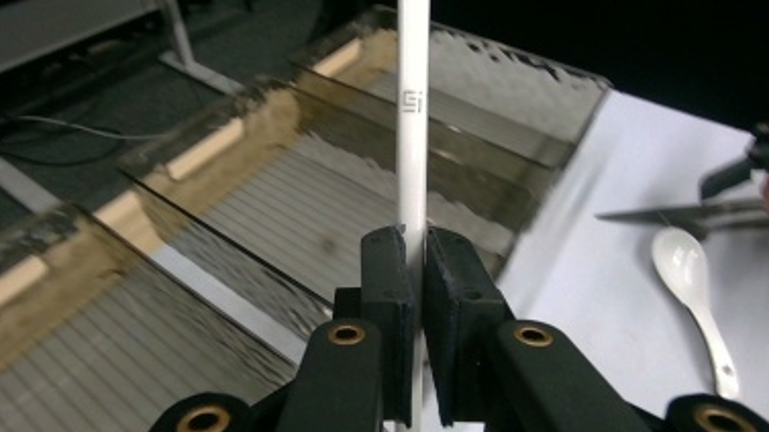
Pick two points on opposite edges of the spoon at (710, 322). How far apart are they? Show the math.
Physical span ~ 11.7 cm
Edges: (664, 228), (738, 378)
Span in the image = sqrt((738 - 664)**2 + (378 - 228)**2) = 167 px
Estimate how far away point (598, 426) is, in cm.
5.3
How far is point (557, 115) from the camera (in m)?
0.443
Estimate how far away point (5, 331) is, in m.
0.292
